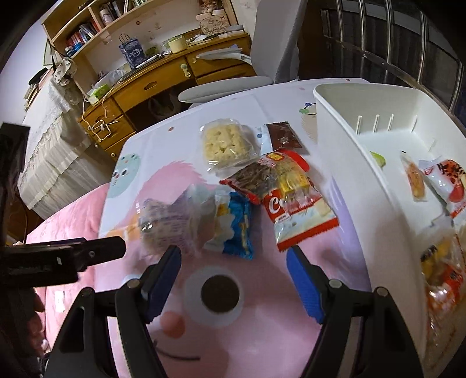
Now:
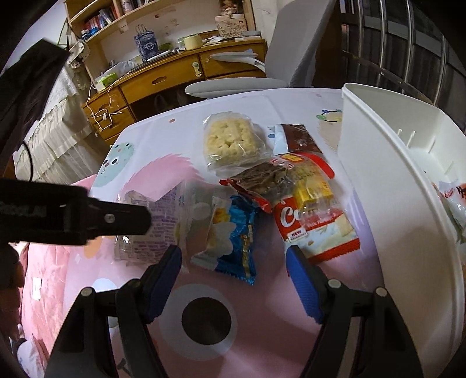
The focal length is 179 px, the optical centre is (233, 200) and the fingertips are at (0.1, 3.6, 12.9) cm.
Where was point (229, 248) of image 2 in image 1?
[231, 234]
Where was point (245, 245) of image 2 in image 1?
[242, 230]
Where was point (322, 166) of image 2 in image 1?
[299, 162]
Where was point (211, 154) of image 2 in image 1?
[210, 160]
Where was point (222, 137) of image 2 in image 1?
[216, 144]
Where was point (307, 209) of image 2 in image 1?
[289, 198]
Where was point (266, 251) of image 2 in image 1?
[261, 233]
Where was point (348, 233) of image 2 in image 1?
[326, 213]
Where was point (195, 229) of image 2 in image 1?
[204, 222]
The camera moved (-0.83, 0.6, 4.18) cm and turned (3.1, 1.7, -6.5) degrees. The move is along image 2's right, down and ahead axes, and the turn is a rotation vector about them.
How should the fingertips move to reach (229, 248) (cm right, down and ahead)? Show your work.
Same point in image 1: (231, 234)
Lens distortion: small
Without the rotation = (231, 234) rotated by (-3.1, -1.7, 6.5) degrees = (221, 243)
Shift in x = 221 - 229 = -8 px, too small to triangulate
Depth by eye ≈ 12.5 cm
Right of the camera ≈ -0.4 cm
Down from the camera ≈ 3.5 cm
From the fingertips = (right, down, depth) - fingertips = (-0.4, 3.5, 12.5) - (0.1, 3.6, 12.9) = (-0.5, -0.1, -0.4) cm
Would closing now pinch that exact spot? yes
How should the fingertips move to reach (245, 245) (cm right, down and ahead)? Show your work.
Same point in image 1: (242, 230)
Lens distortion: small
Without the rotation = (242, 230) rotated by (-3.1, -1.7, 6.5) degrees = (233, 241)
Shift in x = 233 - 245 = -12 px
Pixels from centre = 233 - 233 = 0 px
Depth = (focal length · move right - pixels from centre · move ahead) / shift = (179 · (-0.83) - 0 · 4.18) / (-12) = (-148.57 - 0) / (-12) = -148.57 / (-12) = 12.4 cm
Right of the camera = (x - centre x) · depth / focal length = (245 - 233) · 12.4 / 179 = 0.8 cm
Down from the camera = (y - centre y) · depth / focal length = (245 - 200) · 12.4 / 179 = 3.1 cm
From the fingertips = (right, down, depth) - fingertips = (0.8, 3.1, 12.4) - (0.1, 3.6, 12.9) = (0.7, -0.5, -0.5) cm
Would closing now pinch that exact spot? yes
